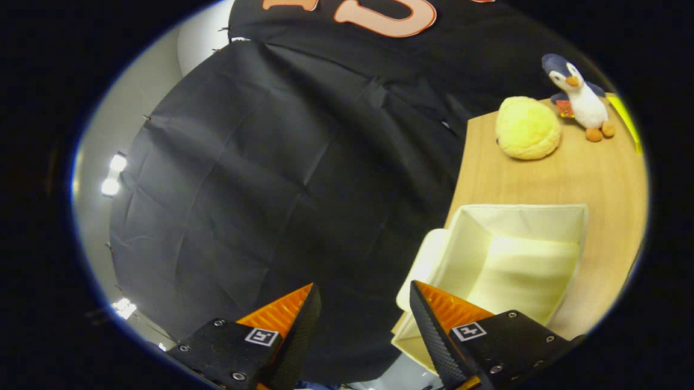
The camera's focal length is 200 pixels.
[request] Between the surface at (x=225, y=312) and the storage box at (x=511, y=263), which is further from where the shot was taken? Return JSON.
[reply] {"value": "surface at (x=225, y=312)"}
[request] The surface at (x=399, y=61) is how far from the camera? [mm] A rough figure will do. Return JSON.
[reply] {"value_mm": 591}
[request] If I'm looking through this camera, how far away is the surface at (x=240, y=312)? [mm] A rough figure will do. Return JSON.
[reply] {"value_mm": 681}
[request] Please determine whether the surface at (x=503, y=297) is closer to the camera than the surface at (x=404, y=269). Return JSON.
[reply] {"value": true}
[request] how far is the storage box at (x=511, y=263) from the surface at (x=240, y=312) in real life
[mm] A rough figure will do. Return JSON.
[reply] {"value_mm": 1054}
[request] Report the depth value at the surface at (x=317, y=216). [mm] A rough figure will do. Return JSON.
[reply] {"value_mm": 782}
[request] What's the distance from my viewpoint to the surface at (x=254, y=259)? [mm] A rough figure will do. Return JSON.
[reply] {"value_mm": 715}
